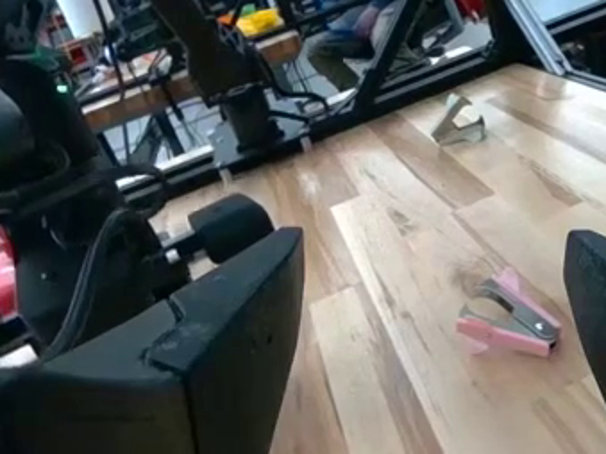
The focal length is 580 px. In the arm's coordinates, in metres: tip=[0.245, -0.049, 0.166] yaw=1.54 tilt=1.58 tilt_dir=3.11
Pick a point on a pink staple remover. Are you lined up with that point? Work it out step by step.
Pink staple remover: at (510, 327)
Where the gripper would land, going straight down: below the image
Offset right in the image ≈ 0.012 m
Offset up in the image ≈ 0.178 m
Image right, in the arm's axes = (cos(yaw), sin(yaw)) = (cos(1.54), sin(1.54)) = (0.031, 1.000)
Image up, in the arm's axes = (-sin(yaw), cos(yaw)) = (-1.000, 0.031)
Move = offset right * image right + offset up * image up = 0.012 * (0.031, 1.000) + 0.178 * (-1.000, 0.031) = (-0.178, 0.018) m
New position = tip + move = (0.245, -0.049) + (-0.178, 0.018) = (0.067, -0.031) m
Distance to move = sqrt((-0.178)^2 + 0.018^2) = 0.179 m
Lined up (within 0.02 m)? 0.179 >= 0.02, so no
